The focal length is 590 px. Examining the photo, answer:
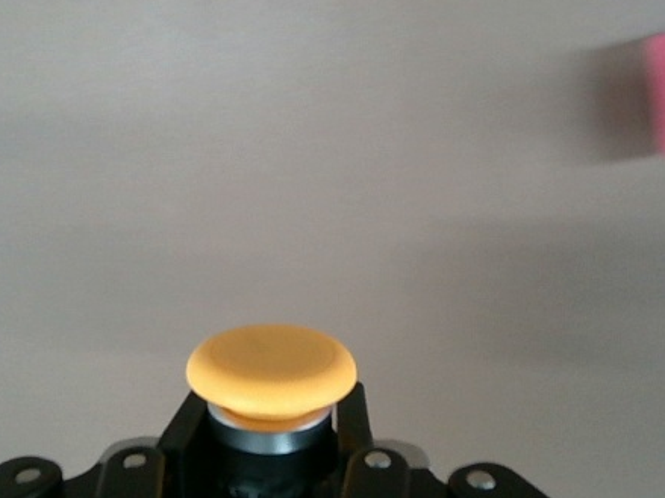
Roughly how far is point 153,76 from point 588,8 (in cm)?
23.5

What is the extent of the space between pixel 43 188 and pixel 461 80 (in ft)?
0.860

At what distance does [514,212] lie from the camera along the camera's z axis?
1.061ft

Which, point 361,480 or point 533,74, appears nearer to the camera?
point 361,480

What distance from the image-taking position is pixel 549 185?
0.316 metres

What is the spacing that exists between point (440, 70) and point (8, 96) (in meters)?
0.259

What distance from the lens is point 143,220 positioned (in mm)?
359

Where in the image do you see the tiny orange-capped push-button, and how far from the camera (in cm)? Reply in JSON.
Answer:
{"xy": [271, 376], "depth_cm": 12.6}

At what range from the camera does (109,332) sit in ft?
1.272

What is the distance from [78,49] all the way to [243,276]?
0.166 m

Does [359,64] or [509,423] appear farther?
[509,423]

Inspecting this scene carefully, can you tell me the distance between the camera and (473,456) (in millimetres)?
374

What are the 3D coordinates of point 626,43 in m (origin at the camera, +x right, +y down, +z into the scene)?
(0.146, -0.102, 0.289)

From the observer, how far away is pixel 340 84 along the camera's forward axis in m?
0.316

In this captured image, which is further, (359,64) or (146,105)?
(146,105)

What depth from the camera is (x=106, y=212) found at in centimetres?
36.1

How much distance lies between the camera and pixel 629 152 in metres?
0.305

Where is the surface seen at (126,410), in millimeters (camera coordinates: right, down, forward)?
(-142, 111, 405)
